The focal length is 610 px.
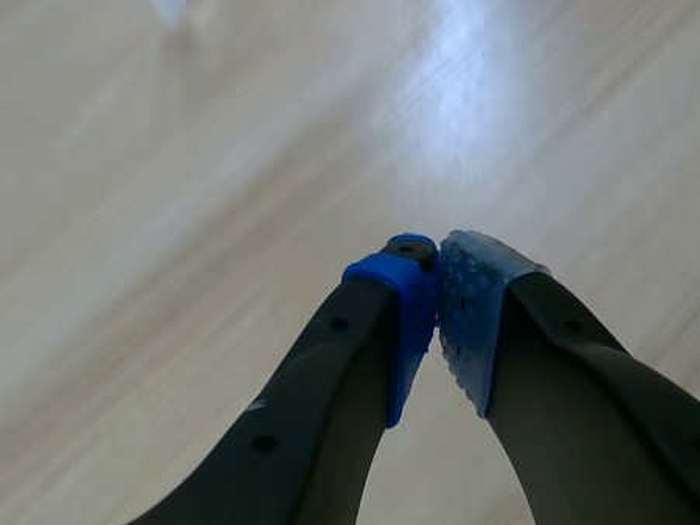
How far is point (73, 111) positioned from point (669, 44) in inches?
9.76

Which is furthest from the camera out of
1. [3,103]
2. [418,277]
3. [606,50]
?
[3,103]

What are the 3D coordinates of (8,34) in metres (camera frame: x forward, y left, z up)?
(0.289, 0.160, 0.107)

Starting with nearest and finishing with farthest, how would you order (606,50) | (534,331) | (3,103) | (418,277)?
(534,331) → (418,277) → (606,50) → (3,103)

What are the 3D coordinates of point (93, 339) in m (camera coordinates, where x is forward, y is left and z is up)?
(0.235, 0.096, -0.029)

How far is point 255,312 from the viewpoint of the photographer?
0.226 m

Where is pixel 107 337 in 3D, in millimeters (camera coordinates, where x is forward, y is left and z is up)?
(235, 90, -28)

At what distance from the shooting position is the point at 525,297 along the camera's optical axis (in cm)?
9.9

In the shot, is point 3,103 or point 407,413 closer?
point 407,413

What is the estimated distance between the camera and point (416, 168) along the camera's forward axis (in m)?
0.230

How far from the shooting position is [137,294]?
237 millimetres

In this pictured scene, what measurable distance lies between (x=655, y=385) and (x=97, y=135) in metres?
0.246

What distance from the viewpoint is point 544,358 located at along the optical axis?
0.091 metres

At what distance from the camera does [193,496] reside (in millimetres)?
63

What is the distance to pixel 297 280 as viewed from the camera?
22.6 cm

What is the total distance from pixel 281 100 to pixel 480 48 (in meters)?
0.083

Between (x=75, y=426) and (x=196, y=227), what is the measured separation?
3.28 inches

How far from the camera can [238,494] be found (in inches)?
2.49

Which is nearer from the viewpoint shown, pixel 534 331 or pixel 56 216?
pixel 534 331

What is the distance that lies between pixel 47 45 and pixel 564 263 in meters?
0.247

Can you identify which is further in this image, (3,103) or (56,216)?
(3,103)

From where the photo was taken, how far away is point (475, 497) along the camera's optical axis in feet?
0.636

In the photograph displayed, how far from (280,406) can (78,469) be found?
17.8cm
